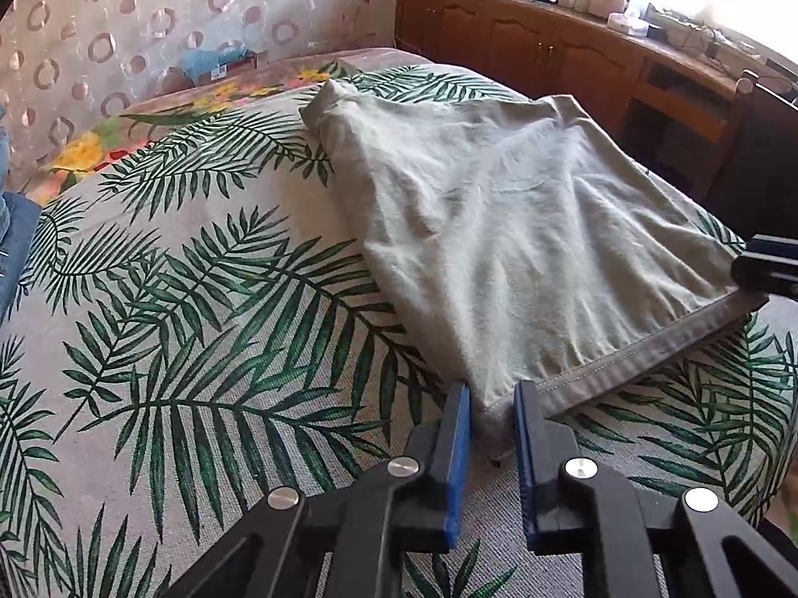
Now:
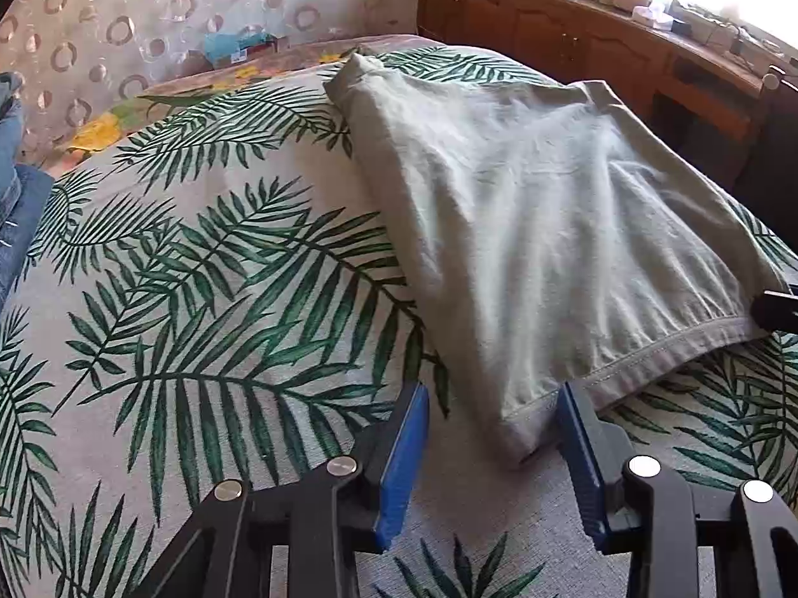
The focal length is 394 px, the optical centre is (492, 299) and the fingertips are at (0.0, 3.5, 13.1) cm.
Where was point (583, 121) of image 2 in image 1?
[551, 135]
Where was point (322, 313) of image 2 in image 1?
[303, 340]
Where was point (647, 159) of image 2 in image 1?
[613, 171]
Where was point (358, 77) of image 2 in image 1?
[334, 103]
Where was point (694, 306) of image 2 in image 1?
[657, 313]
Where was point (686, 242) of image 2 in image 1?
[650, 251]
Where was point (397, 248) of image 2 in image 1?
[372, 272]
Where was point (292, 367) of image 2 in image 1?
[278, 392]
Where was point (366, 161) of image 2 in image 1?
[341, 188]
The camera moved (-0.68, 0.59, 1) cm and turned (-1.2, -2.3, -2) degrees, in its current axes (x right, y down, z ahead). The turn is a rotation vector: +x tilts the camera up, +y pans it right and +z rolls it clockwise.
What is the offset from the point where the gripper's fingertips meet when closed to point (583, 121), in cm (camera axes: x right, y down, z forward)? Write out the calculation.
Match in image 1: (551, 135)
Lens distortion: too large to triangulate
Depth ≈ 26.3 cm
Right of the camera ≈ 6.7 cm
Down from the camera ≈ -13.1 cm
Offset = (right, down, depth) − fingertips = (6.7, -13.1, 26.3) − (0.0, 3.5, 13.1) = (6.7, -16.6, 13.2) cm
Between the fingers? no
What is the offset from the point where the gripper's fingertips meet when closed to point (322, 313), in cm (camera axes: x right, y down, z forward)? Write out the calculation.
Match in image 1: (303, 340)
Lens distortion: too large to triangulate
Depth ≈ 14.3 cm
Right of the camera ≈ -6.6 cm
Down from the camera ≈ 0.6 cm
Offset = (right, down, depth) − fingertips = (-6.6, 0.6, 14.3) − (0.0, 3.5, 13.1) = (-6.6, -2.9, 1.2) cm
Between the fingers? no
